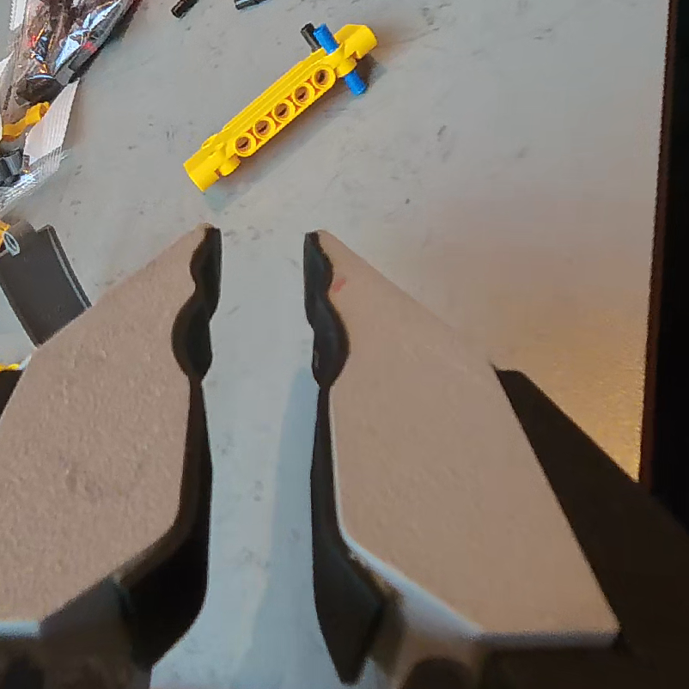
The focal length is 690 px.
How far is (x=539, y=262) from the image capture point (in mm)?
175

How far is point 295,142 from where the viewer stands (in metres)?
0.225

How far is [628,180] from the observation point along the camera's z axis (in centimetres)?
17.5

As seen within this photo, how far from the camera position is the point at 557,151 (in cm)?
18.6
